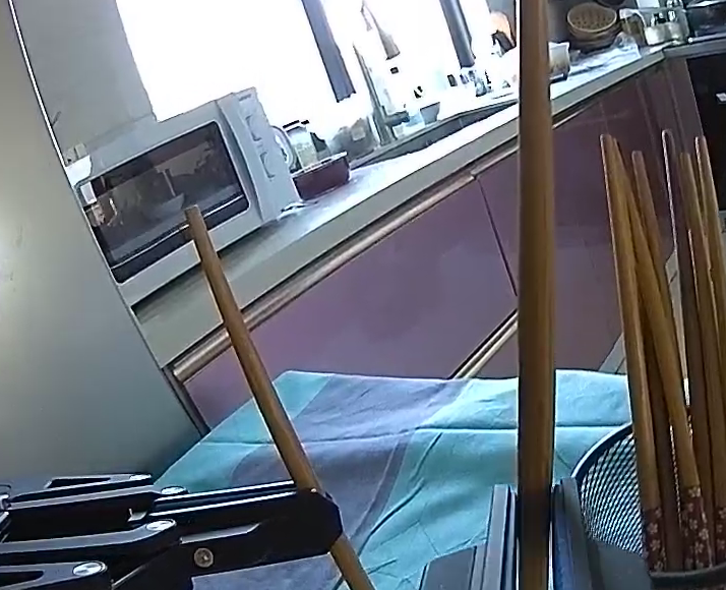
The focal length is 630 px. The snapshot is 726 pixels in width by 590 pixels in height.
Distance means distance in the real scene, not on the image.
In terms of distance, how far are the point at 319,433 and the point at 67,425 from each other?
10.52 inches

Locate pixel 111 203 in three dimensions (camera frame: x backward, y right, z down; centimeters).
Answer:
(-89.7, -39.1, -14.1)

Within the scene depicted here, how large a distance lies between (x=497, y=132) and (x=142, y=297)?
2.488 feet

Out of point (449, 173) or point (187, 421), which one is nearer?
point (187, 421)

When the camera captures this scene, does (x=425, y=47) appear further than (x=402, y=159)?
Yes

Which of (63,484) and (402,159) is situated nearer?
(63,484)

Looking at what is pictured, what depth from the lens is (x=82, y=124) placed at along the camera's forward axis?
1131 millimetres

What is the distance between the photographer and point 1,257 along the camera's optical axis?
1.723 feet

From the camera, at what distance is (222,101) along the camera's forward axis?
0.99m

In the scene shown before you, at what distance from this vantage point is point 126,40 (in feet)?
3.93

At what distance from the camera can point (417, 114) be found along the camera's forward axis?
1.74 metres

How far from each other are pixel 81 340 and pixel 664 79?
212.0 cm

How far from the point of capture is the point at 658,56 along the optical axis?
193.7cm

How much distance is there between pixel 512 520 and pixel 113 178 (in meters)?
0.92

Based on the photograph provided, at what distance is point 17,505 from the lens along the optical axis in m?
0.17

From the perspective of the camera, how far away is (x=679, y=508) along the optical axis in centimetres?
19.3

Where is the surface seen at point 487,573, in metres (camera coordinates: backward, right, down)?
(-0.086, 0.017, 0.042)
